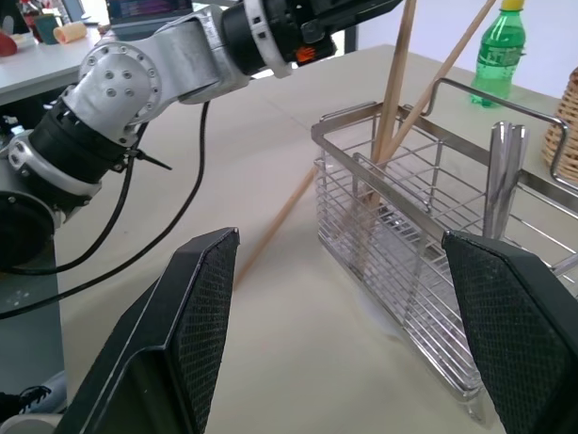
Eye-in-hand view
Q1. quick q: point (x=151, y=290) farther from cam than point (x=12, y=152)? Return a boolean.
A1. False

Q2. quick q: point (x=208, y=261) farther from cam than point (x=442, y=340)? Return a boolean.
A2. False

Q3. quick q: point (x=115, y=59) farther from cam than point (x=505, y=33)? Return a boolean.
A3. False

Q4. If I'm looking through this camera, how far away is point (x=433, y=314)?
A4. 27.5 centimetres

